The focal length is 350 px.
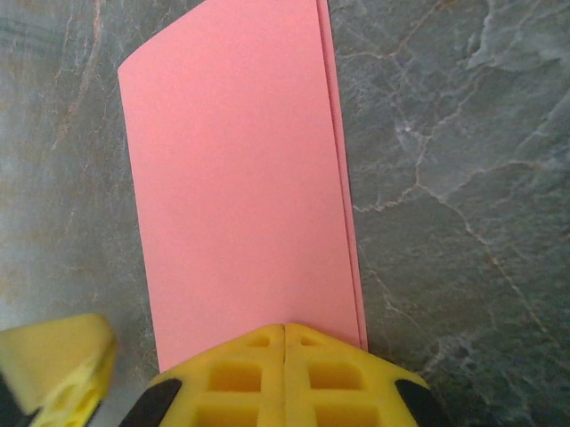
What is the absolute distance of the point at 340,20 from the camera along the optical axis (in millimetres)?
62

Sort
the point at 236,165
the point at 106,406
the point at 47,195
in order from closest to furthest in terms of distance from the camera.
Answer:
the point at 236,165 < the point at 106,406 < the point at 47,195

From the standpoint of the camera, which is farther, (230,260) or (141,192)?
(141,192)

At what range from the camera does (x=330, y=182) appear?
6.8cm

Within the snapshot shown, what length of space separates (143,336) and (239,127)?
87mm

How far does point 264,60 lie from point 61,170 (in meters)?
0.132

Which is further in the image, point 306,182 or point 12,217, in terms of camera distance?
point 12,217

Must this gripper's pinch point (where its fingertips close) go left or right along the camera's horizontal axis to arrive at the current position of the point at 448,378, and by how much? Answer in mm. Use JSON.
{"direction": "right", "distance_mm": 26}

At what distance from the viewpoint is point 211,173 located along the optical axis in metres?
0.091

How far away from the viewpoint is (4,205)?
9.44 inches

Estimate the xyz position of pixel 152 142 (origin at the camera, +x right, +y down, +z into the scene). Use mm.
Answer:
(-42, -21, 107)

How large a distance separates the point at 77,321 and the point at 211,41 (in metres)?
0.119

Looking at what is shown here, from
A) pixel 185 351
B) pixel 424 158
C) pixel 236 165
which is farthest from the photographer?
pixel 185 351

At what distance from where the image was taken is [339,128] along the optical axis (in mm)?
66

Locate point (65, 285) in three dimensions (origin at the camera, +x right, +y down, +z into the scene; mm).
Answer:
(-112, 37, 173)

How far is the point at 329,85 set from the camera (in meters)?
0.066

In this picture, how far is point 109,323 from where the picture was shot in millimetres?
141

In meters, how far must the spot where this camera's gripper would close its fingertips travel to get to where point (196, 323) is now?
0.029

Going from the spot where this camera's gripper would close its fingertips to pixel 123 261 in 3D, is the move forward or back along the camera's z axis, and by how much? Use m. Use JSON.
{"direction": "forward", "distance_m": 0.035}

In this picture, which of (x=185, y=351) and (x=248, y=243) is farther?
(x=185, y=351)

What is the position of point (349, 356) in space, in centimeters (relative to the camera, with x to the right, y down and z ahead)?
(1.1, 2.7, 6.3)

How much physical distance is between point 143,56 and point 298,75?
0.201ft

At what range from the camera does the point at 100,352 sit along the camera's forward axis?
13.1cm

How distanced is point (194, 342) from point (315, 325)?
4.7 centimetres

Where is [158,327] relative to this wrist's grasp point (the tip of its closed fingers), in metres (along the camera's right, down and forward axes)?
(-0.044, 0.004, 0.023)

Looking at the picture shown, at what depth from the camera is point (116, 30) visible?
115 mm
